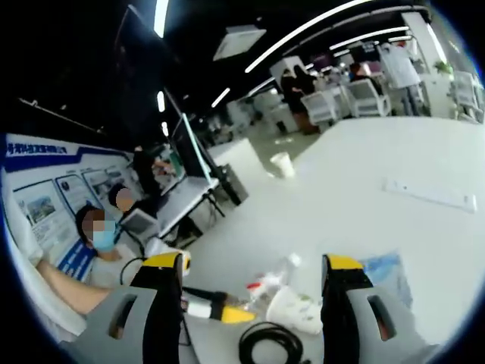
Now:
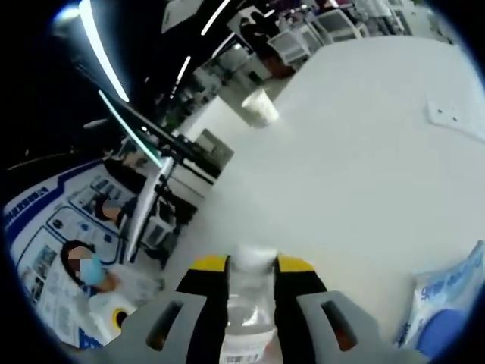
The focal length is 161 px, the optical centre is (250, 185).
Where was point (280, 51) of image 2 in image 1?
[310, 110]
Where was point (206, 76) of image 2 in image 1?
[237, 112]
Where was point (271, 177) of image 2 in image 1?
[279, 211]
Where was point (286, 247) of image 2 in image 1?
[281, 247]
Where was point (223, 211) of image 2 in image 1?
[242, 226]
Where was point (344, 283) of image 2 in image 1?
[309, 266]
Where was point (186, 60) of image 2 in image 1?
[224, 91]
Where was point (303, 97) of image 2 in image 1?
[313, 164]
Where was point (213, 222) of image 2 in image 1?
[232, 232]
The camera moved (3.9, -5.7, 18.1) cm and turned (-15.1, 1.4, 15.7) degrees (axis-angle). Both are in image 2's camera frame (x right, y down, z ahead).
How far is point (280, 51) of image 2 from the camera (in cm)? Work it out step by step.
Same point in image 1: (310, 110)
Lens distortion: too large to triangulate
Estimated depth: about 184.1 cm
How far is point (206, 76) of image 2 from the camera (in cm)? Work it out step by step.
Same point in image 1: (237, 112)
Lens distortion: too large to triangulate
Estimated depth: about 375.5 cm
